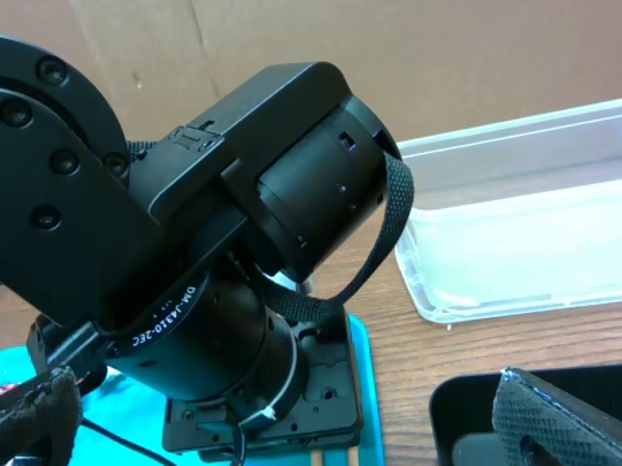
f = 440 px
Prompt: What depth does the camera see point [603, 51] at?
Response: 53.5 cm.

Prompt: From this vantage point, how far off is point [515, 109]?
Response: Maybe 57.0 cm.

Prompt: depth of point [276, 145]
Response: The depth is 15.0 cm.

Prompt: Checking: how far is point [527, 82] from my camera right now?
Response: Close to 55.4 cm.

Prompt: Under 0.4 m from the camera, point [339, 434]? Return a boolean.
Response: true

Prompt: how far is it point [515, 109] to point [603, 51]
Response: That's roughly 11.1 cm.

